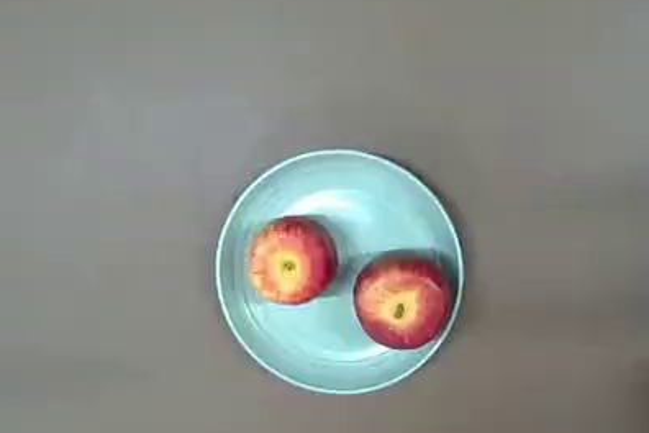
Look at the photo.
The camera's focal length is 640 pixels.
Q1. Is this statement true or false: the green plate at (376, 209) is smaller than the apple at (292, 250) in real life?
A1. False.

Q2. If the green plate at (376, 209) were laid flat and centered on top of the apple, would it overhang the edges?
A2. Yes.

